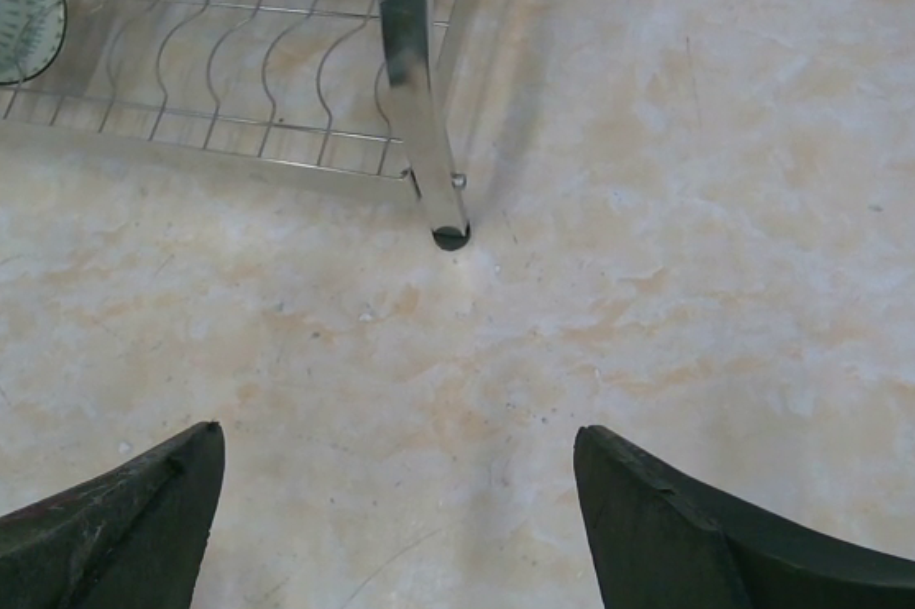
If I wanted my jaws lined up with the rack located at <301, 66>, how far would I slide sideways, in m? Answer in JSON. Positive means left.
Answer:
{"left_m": 0.075}
